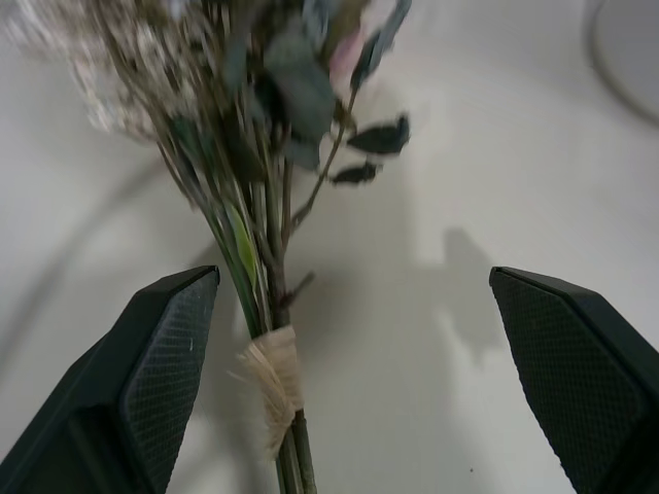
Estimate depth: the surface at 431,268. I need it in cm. 14.8 centimetres.
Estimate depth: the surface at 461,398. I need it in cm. 13.1 centimetres.
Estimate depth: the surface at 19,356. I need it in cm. 13.5 centimetres.
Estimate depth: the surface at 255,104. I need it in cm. 11.5 centimetres.
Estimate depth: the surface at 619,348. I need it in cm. 6.4 centimetres.
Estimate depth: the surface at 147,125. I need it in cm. 13.2 centimetres.
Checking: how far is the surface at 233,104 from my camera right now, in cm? 11.6 centimetres.
